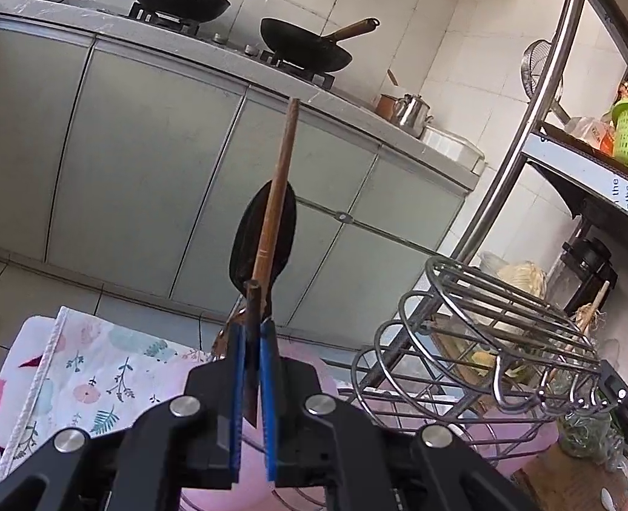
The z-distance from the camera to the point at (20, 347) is 0.247 meters.
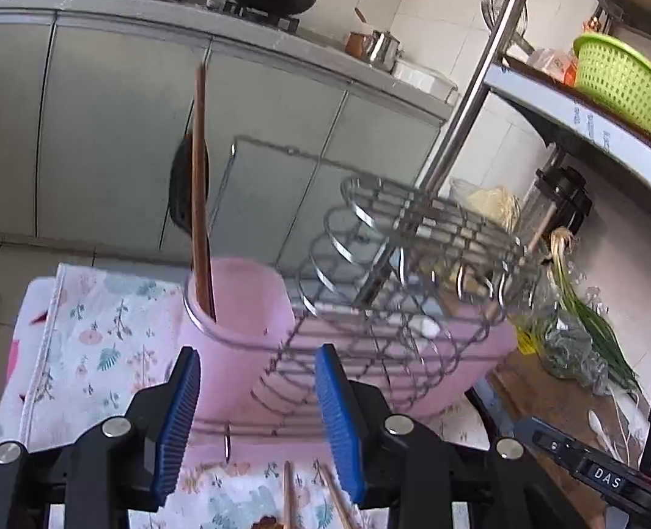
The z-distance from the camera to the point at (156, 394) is 0.086 meters.
